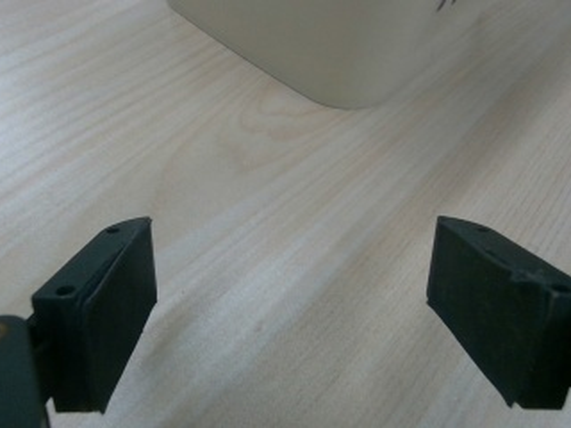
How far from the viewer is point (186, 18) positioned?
19.8 centimetres

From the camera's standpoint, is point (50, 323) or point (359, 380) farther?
point (359, 380)

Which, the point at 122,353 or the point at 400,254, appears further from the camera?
the point at 400,254

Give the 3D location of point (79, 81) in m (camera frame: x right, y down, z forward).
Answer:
(-0.093, -0.060, 0.168)

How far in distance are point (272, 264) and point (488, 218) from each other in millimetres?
86

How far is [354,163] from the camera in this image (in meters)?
0.160

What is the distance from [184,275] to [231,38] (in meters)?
0.119

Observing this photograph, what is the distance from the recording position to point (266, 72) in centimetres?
18.3

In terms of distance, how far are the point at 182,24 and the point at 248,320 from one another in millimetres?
157

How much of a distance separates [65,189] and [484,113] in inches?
7.27

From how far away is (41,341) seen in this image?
0.063 meters

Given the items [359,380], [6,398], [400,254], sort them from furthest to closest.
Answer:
1. [400,254]
2. [359,380]
3. [6,398]

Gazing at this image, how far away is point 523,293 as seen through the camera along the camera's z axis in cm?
7.0

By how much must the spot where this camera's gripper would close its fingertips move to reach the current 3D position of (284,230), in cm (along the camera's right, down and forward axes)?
(-0.4, -0.1, 2.6)

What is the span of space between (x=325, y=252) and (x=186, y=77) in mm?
105

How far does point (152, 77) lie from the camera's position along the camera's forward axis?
0.572 ft

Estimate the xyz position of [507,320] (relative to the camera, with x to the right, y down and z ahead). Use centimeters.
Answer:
(4.1, 2.0, 7.4)

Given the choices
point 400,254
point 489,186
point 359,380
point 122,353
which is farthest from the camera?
point 489,186

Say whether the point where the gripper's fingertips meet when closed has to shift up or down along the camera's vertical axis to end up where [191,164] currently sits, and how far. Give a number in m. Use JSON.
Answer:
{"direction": "up", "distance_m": 0.027}

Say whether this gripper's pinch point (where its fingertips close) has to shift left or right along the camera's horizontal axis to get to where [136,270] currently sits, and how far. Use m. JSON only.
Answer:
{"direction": "left", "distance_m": 0.036}

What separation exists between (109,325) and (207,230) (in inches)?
2.65

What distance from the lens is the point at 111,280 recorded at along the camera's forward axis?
2.85 inches

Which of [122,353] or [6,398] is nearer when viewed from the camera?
[6,398]

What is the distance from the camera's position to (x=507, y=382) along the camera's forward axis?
0.074 meters

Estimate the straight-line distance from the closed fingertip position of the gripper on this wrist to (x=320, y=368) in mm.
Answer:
40

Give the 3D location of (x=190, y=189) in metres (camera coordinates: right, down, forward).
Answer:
(-0.036, -0.009, 0.144)

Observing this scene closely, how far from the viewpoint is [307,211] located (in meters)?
0.146
